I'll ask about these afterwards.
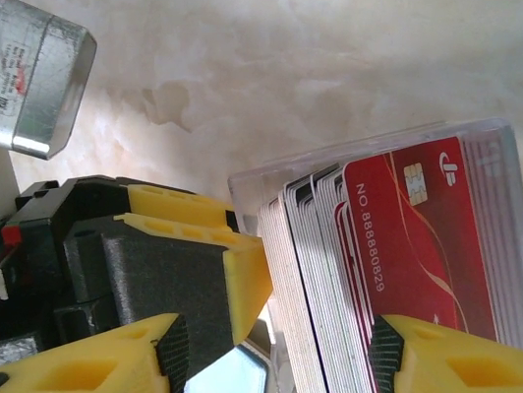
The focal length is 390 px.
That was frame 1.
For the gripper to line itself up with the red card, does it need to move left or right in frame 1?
right
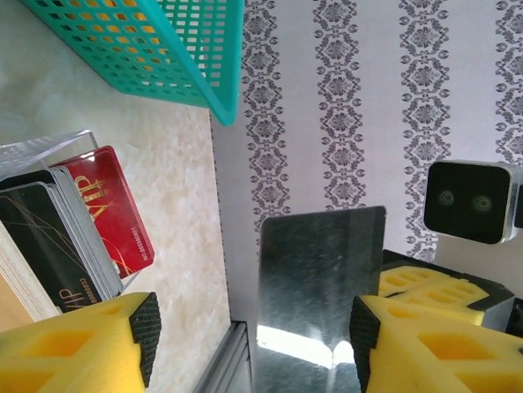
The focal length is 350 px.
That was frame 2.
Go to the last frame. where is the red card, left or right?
left
